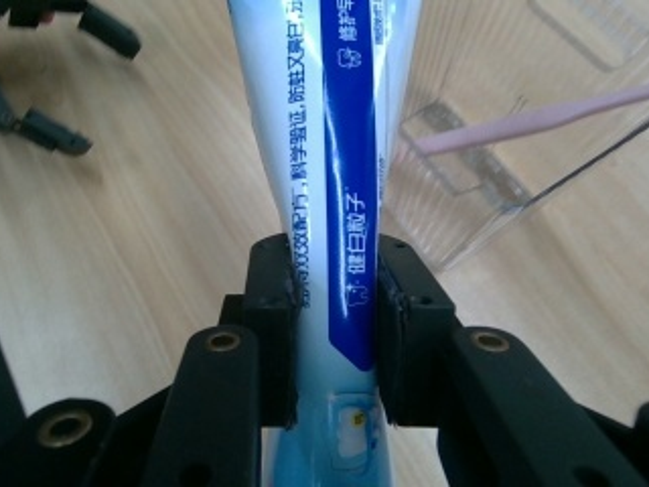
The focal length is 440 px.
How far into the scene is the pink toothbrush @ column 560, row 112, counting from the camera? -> 0.205 meters
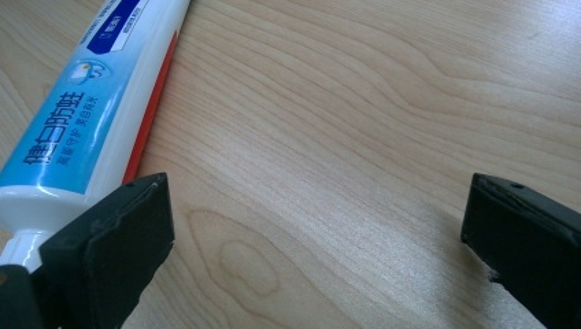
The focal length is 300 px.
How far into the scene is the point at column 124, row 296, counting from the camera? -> 0.065 meters
